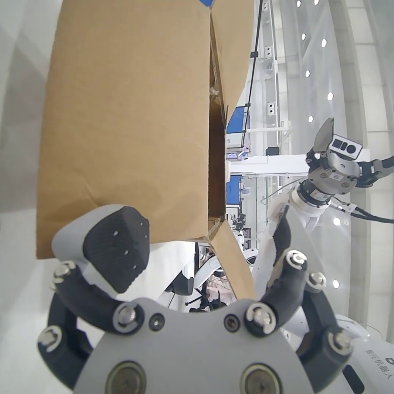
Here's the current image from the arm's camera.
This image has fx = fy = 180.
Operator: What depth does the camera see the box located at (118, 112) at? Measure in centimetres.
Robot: Around 11.6 centimetres
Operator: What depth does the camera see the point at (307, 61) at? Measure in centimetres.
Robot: Around 532.0 centimetres
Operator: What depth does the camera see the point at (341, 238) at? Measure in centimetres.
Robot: Around 506.1 centimetres
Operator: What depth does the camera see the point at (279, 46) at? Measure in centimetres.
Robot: Around 559.1 centimetres
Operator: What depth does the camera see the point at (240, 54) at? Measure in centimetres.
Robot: Around 29.7 centimetres
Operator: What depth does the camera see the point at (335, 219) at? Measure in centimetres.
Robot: Around 528.7 centimetres
